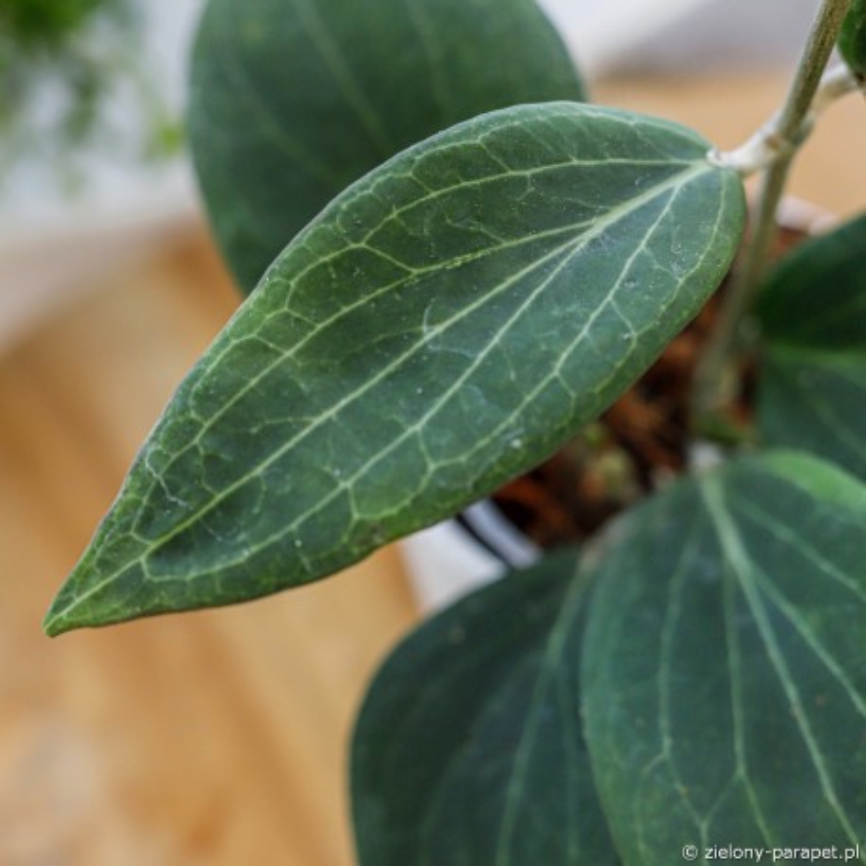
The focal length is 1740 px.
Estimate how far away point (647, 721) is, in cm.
26.8
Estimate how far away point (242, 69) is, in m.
0.301
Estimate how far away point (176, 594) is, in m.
0.229
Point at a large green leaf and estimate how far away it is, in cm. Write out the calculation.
Location: (416, 354)
Opposite edges: (48, 626), (706, 144)
Size in pixels = sqrt((706 - 48)**2 + (626 - 144)**2) = 816 px
Physical size ~ 11.0 cm
Depth = focal length * physical size / size in pixels = 1740 * 11.0 / 816 = 23.5 cm
